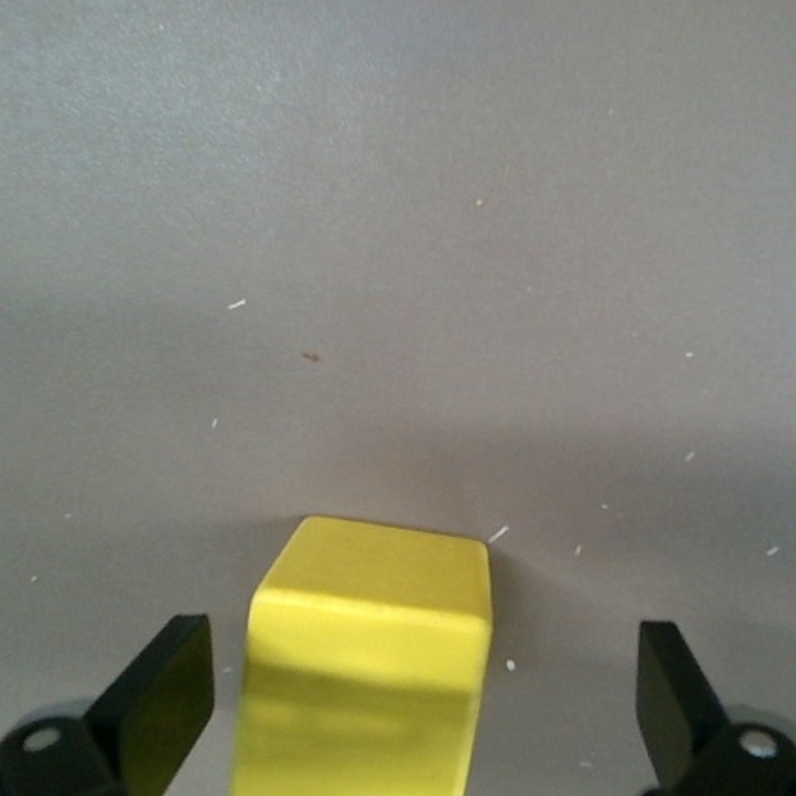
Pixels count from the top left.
1. What is the lateral distance, with direction, from the gripper tips to the block at <367, 682>?
1.2 centimetres to the left, more or less.
